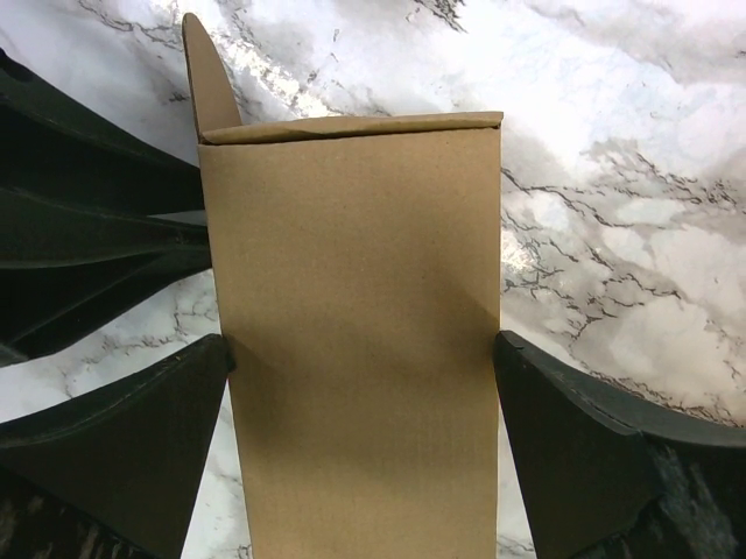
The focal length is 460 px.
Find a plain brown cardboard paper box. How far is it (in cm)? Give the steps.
Location: (353, 226)
Endpoints: (217, 287), (498, 287)
Size in pixels = 498 - 217 = 281 px
Physical size ~ 8.9 cm
Distance = focal length * physical size / size in pixels = 460 * 8.9 / 281 = 14.6 cm
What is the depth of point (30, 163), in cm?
12.9
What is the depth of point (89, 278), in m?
0.137
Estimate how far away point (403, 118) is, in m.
0.135
